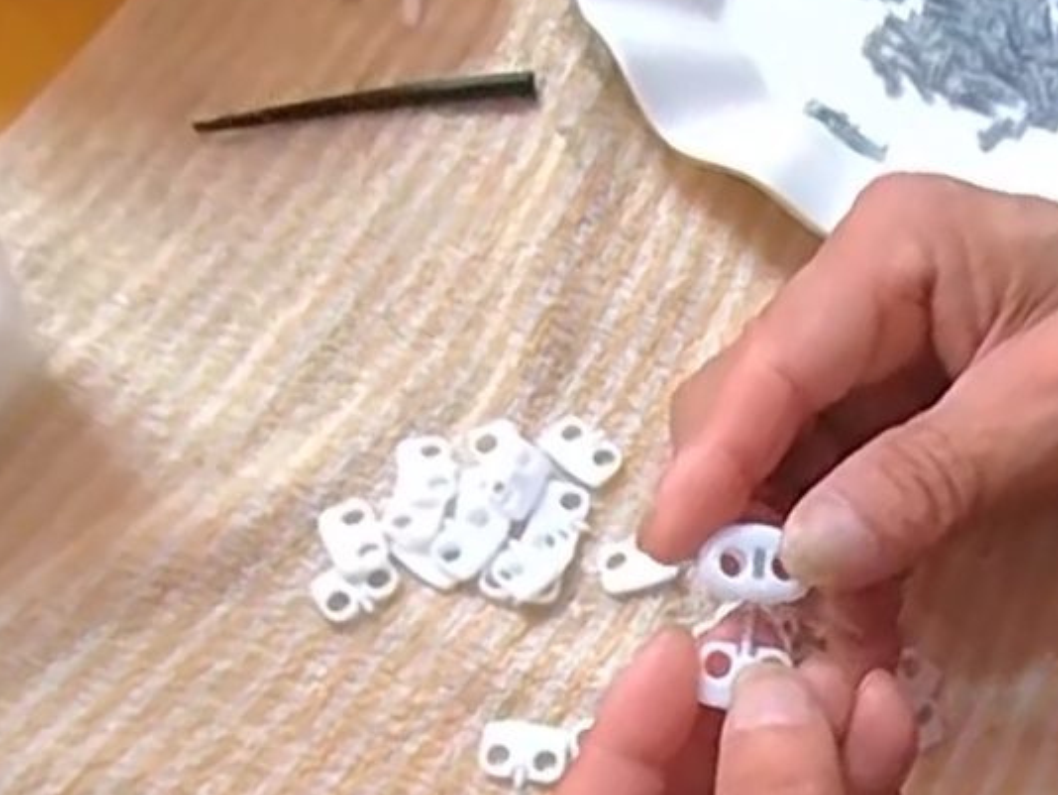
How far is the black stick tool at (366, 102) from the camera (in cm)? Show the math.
Edges: (198, 120), (538, 85)
Real size across the line of sight ~ 8.8 cm
Size in pixels = sqrt((538 - 198)**2 + (120 - 85)**2) = 342 px
Focal length ~ 1350 px
Depth = focal length * real size / size in pixels = 1350 * 8.8 / 342 = 34.7 cm
